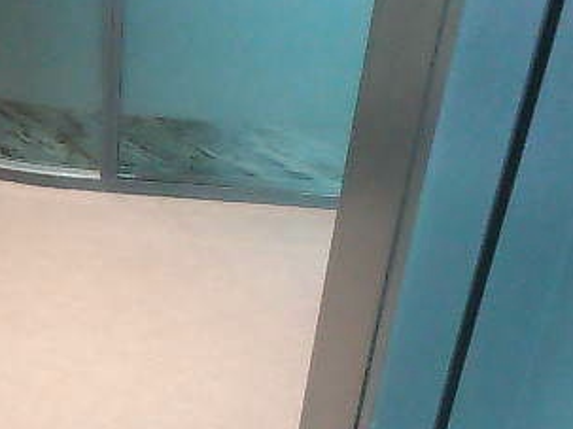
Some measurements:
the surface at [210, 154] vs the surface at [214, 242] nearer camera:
The surface at [214, 242].
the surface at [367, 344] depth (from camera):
0.31 meters.
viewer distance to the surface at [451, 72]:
0.25 meters.
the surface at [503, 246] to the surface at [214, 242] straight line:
1.93 meters.
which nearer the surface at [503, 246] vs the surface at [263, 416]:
The surface at [503, 246].
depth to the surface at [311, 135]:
2.59 meters.
